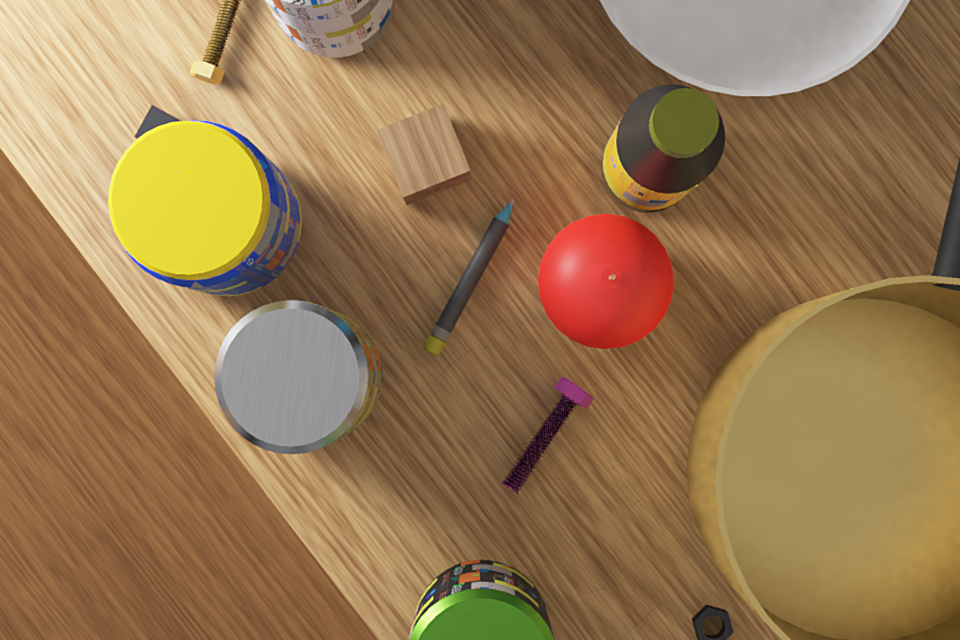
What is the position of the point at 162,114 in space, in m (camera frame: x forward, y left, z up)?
(0.785, 0.172, 0.112)

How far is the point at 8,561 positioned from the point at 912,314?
1097 mm

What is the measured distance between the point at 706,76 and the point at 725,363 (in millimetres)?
155

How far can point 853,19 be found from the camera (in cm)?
78.4

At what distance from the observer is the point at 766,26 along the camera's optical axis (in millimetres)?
801

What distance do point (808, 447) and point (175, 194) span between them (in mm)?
367

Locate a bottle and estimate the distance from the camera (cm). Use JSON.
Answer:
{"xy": [662, 148], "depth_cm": 65.9}

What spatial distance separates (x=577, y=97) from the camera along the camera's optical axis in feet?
2.642

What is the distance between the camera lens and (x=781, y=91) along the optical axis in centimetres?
75.4

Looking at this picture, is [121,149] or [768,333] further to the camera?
[121,149]

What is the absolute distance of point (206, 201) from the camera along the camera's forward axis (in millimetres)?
687

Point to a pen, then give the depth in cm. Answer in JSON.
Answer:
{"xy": [468, 281], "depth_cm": 79.2}

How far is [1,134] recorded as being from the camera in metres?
0.805

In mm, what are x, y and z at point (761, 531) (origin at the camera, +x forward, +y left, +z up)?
(794, -155, -116)

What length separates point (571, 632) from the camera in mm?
796

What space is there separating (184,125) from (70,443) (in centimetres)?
95.0

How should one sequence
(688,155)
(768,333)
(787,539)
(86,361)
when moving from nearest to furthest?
(688,155), (768,333), (787,539), (86,361)

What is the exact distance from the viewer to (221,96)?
80.5 centimetres

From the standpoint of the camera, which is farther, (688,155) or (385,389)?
(385,389)
